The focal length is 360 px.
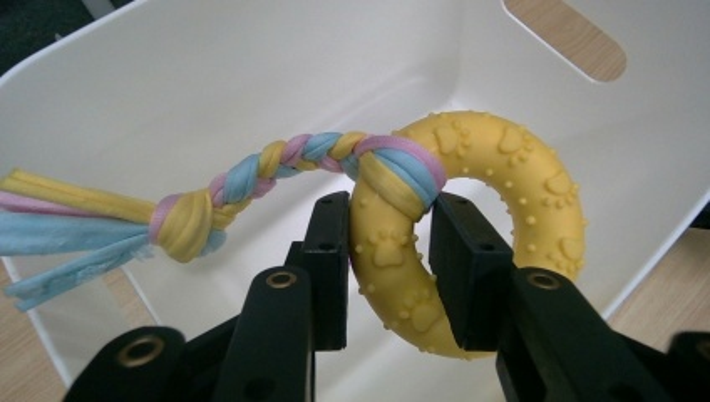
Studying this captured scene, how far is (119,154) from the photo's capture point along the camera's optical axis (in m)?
0.170

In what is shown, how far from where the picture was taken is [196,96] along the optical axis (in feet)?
0.591

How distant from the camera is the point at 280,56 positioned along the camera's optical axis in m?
0.200

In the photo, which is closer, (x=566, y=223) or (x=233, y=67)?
(x=566, y=223)

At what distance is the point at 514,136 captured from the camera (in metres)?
0.085

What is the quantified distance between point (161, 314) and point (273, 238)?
0.086 meters

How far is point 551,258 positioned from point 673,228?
0.185ft

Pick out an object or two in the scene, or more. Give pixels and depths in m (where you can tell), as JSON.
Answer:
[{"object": "white bin", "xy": [169, 101], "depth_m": 0.171}, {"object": "yellow ring toy", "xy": [545, 201]}]

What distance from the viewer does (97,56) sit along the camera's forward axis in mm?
136

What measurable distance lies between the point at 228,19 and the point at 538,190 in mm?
149

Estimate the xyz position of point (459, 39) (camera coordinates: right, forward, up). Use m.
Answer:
(0.076, 0.263, 0.118)

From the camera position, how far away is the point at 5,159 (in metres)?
0.120

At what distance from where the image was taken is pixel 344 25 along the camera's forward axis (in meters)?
0.216

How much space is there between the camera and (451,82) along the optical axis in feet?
0.957

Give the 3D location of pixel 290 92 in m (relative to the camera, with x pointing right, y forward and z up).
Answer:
(-0.040, 0.227, 0.068)

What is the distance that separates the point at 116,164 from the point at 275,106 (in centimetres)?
9.4

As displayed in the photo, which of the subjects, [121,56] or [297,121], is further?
[297,121]

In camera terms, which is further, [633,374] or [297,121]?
[297,121]
